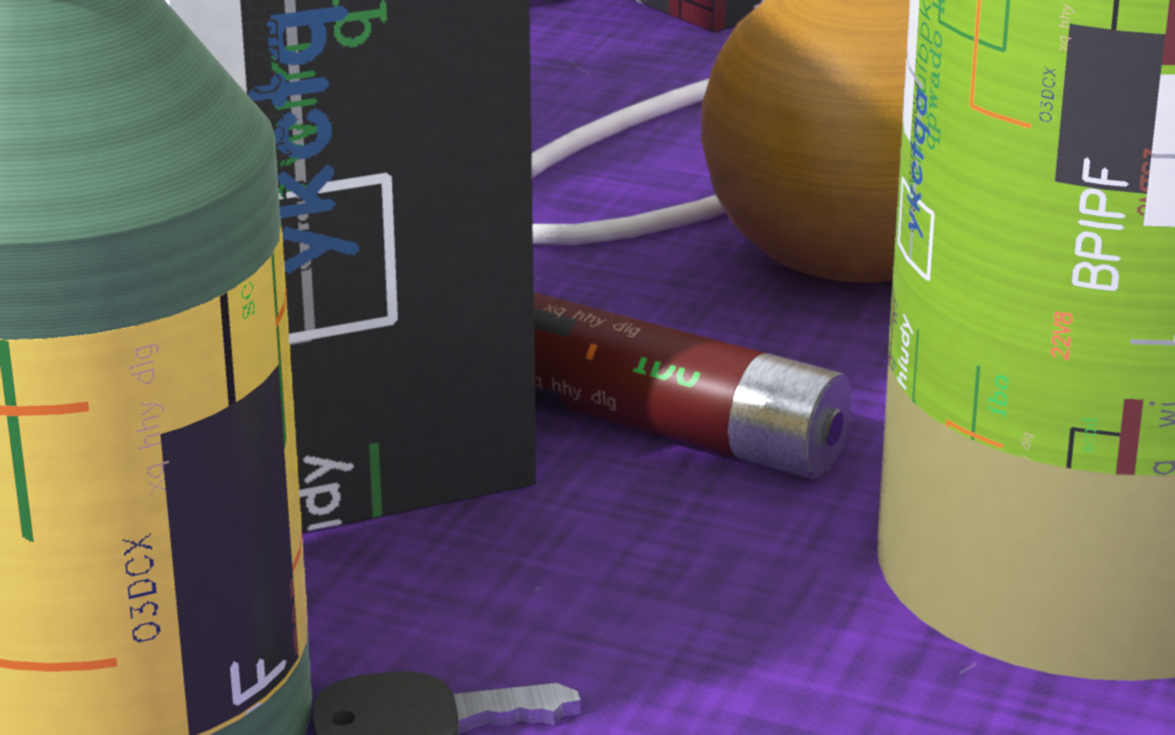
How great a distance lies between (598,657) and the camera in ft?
1.39

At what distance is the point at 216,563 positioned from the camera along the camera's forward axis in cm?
36.8

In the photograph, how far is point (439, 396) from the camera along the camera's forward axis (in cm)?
45.6

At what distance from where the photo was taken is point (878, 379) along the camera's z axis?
51.1cm

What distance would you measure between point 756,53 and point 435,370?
0.382 ft

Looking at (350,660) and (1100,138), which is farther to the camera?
(350,660)

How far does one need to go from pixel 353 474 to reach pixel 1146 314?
15.1 centimetres

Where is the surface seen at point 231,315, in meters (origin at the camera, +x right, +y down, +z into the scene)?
(-0.051, -0.007, 0.354)

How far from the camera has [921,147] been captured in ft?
1.32

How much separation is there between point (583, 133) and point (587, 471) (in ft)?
0.52

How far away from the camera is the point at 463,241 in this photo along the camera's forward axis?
44.3cm

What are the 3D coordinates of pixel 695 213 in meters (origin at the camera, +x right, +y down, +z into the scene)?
(0.025, -0.036, 0.577)

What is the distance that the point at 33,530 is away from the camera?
353mm

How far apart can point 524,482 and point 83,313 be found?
147mm

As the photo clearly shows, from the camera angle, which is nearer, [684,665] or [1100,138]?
[1100,138]

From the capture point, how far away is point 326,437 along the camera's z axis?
451 mm
